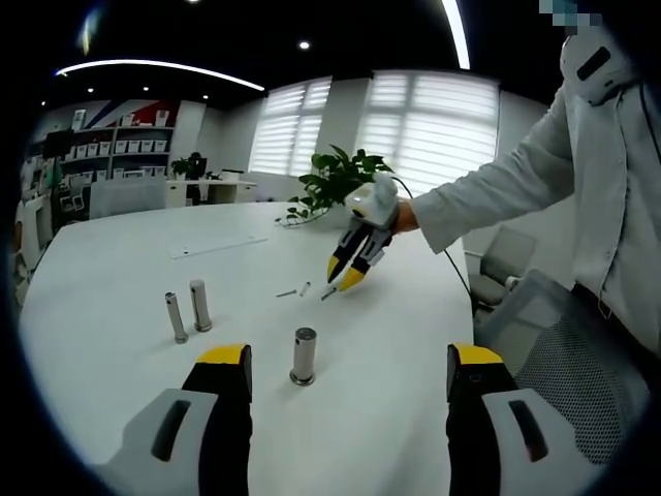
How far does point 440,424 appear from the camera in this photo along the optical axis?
0.154 meters

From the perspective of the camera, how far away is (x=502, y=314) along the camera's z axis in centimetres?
29.5

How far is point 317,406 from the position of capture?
0.167 m

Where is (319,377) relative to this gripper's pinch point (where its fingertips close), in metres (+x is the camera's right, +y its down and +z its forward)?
(-0.031, 0.075, 0.088)

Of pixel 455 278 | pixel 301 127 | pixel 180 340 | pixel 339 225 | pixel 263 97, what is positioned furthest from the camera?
pixel 263 97

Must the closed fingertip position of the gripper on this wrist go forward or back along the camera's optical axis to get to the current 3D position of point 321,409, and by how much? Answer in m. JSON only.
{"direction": "forward", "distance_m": 0.049}

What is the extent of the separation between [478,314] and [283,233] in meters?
1.881

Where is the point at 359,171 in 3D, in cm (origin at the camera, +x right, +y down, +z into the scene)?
(6.4, -35.2, 90.1)

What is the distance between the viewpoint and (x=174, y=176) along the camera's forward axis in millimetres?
2279

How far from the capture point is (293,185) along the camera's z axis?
3231mm

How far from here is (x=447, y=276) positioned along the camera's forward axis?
23.85 inches

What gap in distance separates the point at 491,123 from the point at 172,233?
9.254 feet

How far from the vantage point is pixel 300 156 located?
122.63 inches

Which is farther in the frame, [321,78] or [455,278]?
[321,78]

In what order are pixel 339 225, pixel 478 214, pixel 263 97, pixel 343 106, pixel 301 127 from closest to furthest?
pixel 478 214 → pixel 339 225 → pixel 343 106 → pixel 301 127 → pixel 263 97

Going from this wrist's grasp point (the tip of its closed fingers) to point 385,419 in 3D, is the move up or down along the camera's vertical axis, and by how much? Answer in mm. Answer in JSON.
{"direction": "down", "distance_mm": 102}

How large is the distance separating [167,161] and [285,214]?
4.410 m

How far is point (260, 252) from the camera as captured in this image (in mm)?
508

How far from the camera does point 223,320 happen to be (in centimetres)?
24.9

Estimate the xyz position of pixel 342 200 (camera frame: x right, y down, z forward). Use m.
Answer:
(-0.011, -0.204, 0.854)

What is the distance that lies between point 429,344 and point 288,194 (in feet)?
10.984

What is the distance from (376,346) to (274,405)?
0.516ft

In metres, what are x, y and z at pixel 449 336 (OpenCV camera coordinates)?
(0.173, 0.139, 0.313)

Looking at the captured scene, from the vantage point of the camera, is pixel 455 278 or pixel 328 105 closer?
pixel 455 278

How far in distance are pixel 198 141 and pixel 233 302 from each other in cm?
536.6

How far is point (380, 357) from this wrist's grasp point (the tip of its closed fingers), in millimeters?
160

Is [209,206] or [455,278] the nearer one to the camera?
[455,278]
